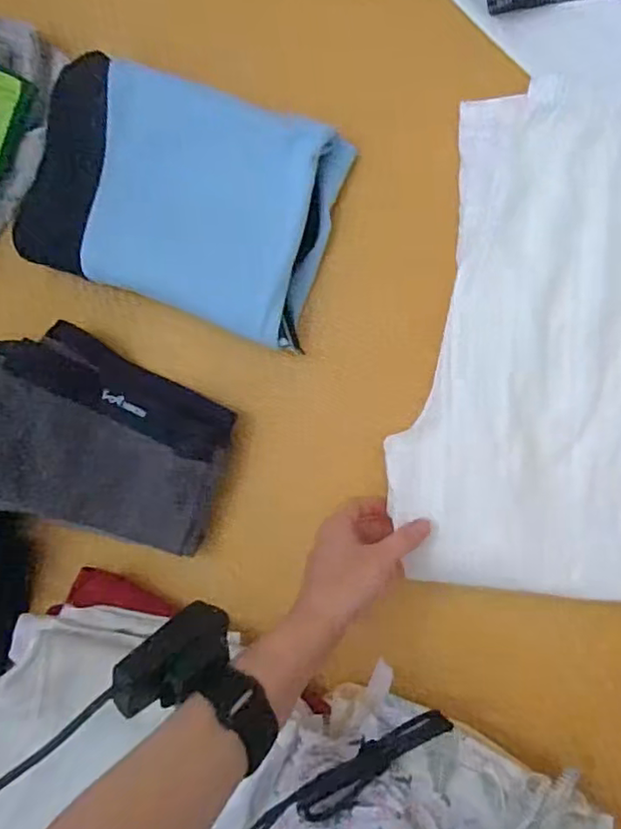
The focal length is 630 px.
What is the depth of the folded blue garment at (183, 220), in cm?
53.3
